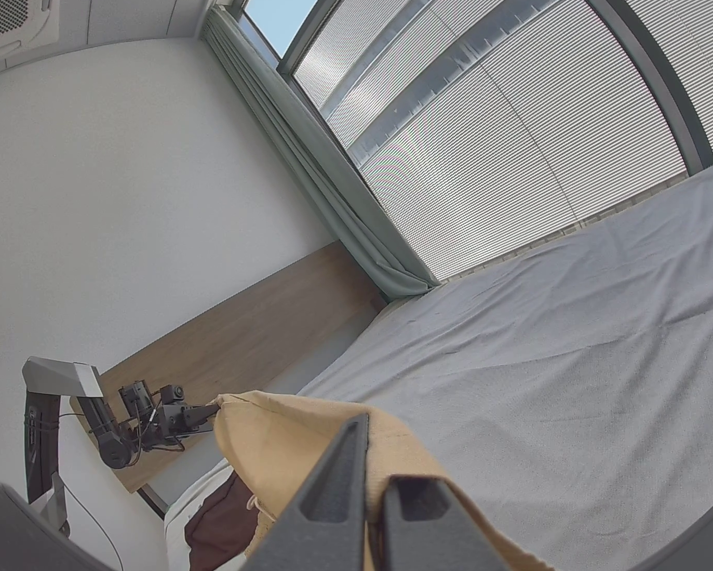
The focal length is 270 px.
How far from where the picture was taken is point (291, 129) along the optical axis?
53.77 inches

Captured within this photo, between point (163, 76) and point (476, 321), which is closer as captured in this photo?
point (476, 321)

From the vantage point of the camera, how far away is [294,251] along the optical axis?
140.3 centimetres

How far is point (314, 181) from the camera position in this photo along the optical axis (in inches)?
55.51

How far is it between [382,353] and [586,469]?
748mm

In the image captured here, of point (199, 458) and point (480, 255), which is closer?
point (199, 458)

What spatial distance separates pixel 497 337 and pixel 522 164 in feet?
2.621

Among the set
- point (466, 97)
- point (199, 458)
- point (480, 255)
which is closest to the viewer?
point (199, 458)

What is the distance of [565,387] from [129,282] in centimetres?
136.5

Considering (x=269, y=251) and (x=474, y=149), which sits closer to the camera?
(x=474, y=149)

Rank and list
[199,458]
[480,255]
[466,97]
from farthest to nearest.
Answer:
[480,255]
[466,97]
[199,458]

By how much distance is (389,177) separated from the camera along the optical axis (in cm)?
132.8

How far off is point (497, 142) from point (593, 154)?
1.302 feet

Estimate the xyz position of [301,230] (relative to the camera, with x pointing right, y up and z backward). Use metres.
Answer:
(-0.306, 0.306, -1.473)

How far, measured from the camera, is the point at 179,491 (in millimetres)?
718

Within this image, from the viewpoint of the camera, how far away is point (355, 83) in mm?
1204

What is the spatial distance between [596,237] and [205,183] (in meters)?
1.674

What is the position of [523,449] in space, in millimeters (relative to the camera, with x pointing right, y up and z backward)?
(221, -223, -290)

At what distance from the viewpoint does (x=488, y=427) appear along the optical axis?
36.7 centimetres

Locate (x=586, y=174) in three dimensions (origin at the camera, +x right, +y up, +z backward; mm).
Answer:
(903, 430, -791)

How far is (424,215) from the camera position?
51.23 inches

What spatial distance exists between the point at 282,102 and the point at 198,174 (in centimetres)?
61.8

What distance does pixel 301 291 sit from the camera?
4.250 feet
